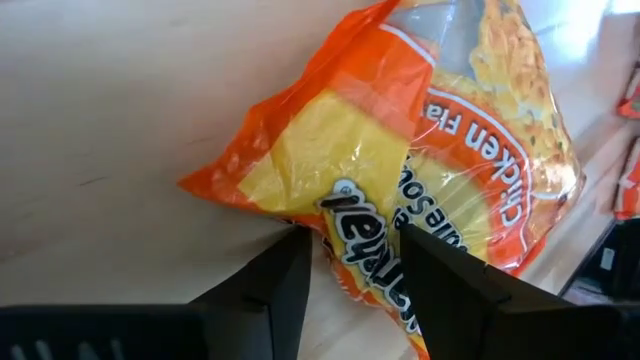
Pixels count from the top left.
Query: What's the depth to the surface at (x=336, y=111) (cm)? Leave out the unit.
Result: 8.1
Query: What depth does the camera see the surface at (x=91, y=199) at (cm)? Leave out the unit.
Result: 6.6
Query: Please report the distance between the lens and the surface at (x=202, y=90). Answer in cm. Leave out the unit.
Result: 7.3
